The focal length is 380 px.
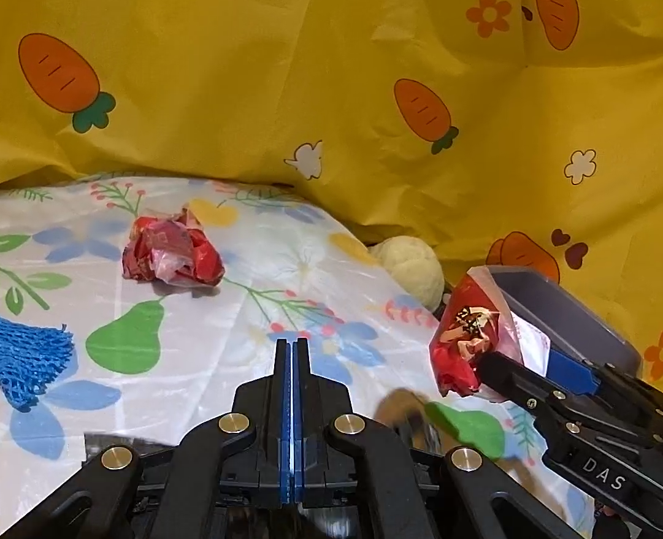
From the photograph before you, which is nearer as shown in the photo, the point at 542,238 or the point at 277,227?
the point at 277,227

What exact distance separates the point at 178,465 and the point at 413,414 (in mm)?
256

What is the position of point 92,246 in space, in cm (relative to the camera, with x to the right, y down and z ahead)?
(-23.9, -2.3, 32.1)

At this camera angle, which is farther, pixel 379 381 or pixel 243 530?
pixel 379 381

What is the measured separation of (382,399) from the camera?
29.1 cm

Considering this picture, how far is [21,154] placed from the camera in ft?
1.03

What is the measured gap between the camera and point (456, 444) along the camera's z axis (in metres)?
0.27

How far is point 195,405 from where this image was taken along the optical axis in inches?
8.98

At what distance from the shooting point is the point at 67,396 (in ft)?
0.62

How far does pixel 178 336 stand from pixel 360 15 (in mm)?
492

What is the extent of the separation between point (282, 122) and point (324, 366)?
28.8 centimetres

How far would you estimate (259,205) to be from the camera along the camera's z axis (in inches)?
18.76

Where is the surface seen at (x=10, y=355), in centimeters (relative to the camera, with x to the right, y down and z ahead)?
(-21.8, 6.3, 18.0)

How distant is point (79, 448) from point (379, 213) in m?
0.58

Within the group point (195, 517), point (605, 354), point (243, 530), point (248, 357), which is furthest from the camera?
point (605, 354)

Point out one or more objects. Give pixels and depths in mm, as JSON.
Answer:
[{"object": "red crumpled wrapper", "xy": [173, 256], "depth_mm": 296}, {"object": "desk", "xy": [187, 390], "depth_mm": 235}, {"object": "yellow curtain", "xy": [236, 53], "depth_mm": 354}]

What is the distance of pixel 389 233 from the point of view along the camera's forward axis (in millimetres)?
680

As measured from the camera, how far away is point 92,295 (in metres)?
0.27
